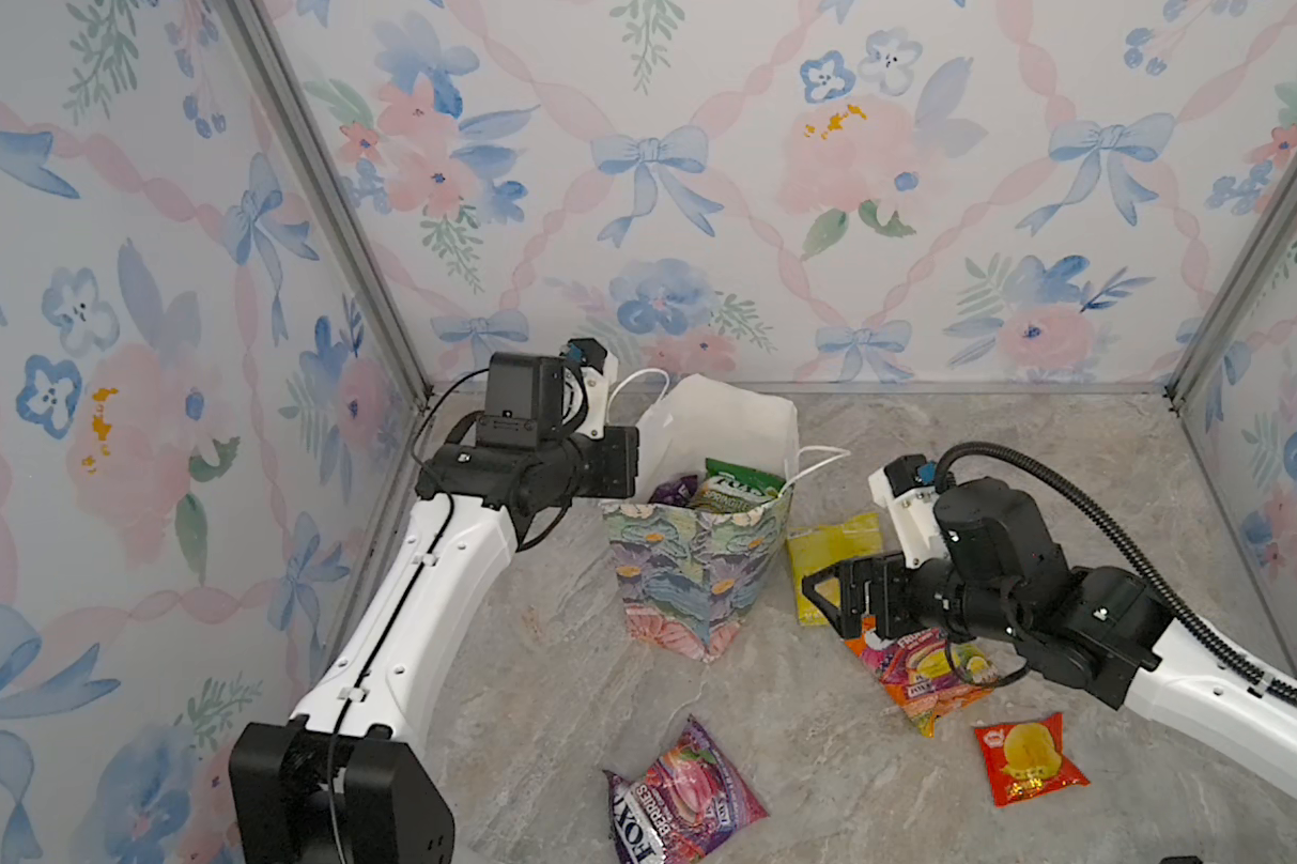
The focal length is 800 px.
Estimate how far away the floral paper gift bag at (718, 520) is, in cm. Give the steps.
Edge pixels: (704, 657), (733, 383)
Physical size ≈ 32.0 cm
Apparent size = √((733 - 704)² + (657 - 383)²) = 276 px
Depth = focal length × physical size / apparent size = 800 × 32.0 / 276 = 92.8 cm
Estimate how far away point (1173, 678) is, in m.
0.489
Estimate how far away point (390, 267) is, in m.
1.098
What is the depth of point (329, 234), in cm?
101.0
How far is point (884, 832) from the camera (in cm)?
83.1
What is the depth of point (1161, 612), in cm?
52.1
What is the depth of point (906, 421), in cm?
119.8
